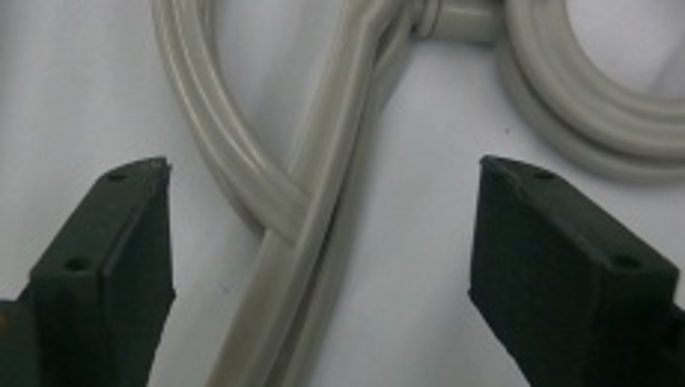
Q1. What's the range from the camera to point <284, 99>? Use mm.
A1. Looking through the camera, point <284, 99> is about 148mm away.

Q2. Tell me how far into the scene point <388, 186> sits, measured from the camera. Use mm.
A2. Point <388, 186> sits 147mm from the camera.

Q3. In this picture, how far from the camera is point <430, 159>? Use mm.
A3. Point <430, 159> lies at roughly 148mm from the camera.

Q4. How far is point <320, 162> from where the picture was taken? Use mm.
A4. The distance from the camera to point <320, 162> is 137mm.

